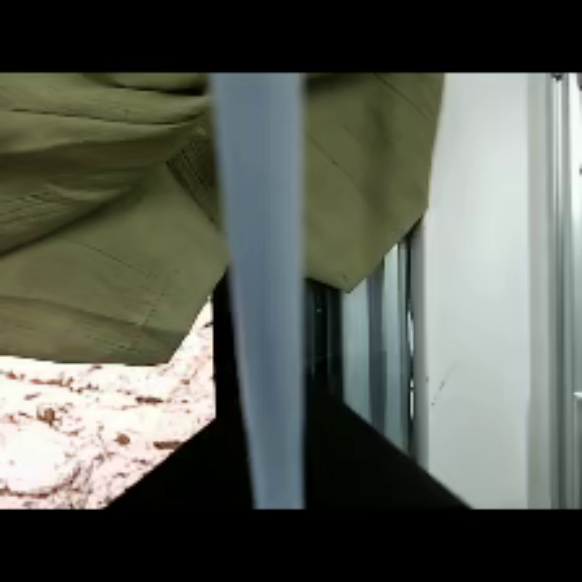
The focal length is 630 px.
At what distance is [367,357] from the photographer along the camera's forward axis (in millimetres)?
314

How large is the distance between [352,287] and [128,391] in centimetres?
11.4

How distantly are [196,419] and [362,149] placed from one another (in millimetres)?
148

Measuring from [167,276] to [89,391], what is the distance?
61 millimetres

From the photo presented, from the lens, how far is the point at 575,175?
31.9cm

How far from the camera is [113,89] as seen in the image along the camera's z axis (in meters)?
0.225

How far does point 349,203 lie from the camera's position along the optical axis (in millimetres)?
298

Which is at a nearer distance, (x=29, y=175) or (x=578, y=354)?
(x=29, y=175)

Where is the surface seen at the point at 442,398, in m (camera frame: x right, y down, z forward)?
(0.088, 0.051, 0.320)

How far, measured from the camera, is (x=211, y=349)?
0.281 m

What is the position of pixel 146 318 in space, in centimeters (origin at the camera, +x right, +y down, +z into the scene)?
(-5.2, 0.8, 26.3)

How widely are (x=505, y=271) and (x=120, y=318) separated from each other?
19.6 cm

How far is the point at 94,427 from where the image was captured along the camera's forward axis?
0.272 m

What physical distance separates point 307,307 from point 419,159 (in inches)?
3.56

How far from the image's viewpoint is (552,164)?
1.064ft

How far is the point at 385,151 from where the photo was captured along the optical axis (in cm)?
30.0

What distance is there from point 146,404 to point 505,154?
0.711 ft

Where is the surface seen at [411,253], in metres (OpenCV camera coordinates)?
(0.071, -0.024, 0.316)

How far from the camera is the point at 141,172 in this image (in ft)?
0.787
